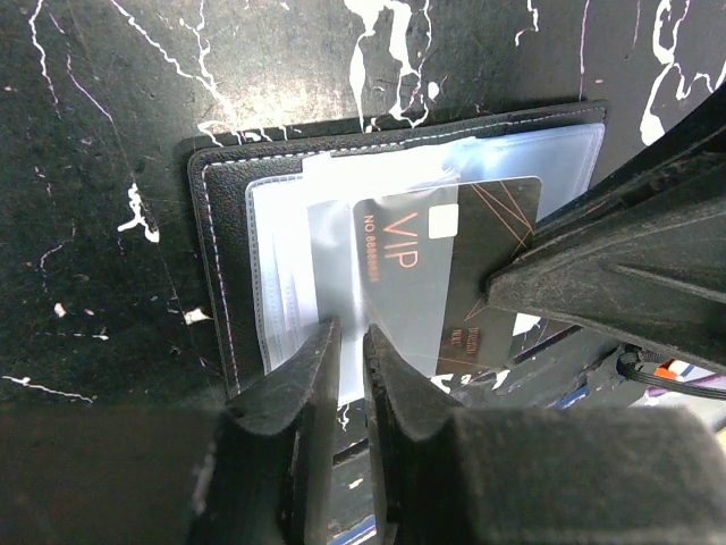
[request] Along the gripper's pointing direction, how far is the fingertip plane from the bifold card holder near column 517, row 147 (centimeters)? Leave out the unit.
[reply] 5.6
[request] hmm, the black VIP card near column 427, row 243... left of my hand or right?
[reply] right
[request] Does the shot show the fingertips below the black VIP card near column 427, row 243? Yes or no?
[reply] Yes.
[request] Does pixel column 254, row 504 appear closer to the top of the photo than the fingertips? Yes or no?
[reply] No.
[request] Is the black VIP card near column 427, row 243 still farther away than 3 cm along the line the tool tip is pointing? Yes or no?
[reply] No.
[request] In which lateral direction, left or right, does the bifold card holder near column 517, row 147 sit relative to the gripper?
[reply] right
